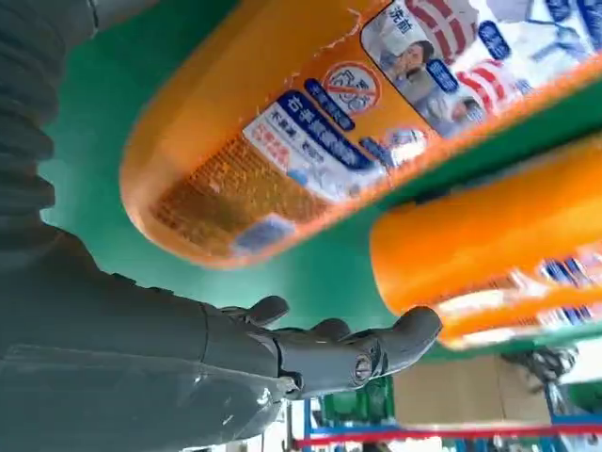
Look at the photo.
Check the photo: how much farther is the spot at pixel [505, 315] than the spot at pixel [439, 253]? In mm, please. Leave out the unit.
45
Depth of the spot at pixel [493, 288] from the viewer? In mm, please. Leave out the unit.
224
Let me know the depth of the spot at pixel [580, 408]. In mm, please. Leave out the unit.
1644
